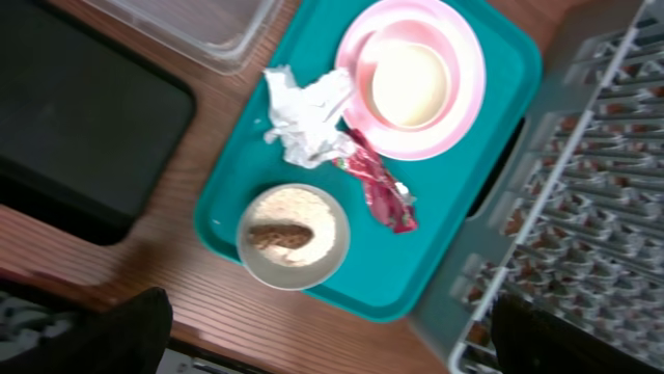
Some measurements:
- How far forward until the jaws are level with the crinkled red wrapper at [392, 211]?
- 0.275 metres.
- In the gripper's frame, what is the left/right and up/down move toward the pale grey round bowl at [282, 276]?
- Left: 0.057 metres and down: 0.188 metres.
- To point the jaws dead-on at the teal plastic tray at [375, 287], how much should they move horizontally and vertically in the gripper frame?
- Right: 0.056 metres and down: 0.242 metres.
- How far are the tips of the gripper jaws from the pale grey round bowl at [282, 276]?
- 0.303 metres.
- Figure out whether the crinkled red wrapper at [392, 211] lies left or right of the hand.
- Right.
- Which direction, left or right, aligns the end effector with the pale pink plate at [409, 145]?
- Right.
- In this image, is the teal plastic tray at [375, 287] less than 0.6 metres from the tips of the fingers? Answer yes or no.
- Yes.
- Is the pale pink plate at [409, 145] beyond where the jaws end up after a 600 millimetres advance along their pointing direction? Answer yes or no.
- No.
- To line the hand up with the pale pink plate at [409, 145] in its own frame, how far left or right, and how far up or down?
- Right: 0.092 metres and down: 0.061 metres.
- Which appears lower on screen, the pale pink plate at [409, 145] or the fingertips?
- The fingertips.
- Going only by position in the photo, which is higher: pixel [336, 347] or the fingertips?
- The fingertips.
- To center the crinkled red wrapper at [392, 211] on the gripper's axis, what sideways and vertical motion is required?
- Right: 0.071 metres and down: 0.128 metres.
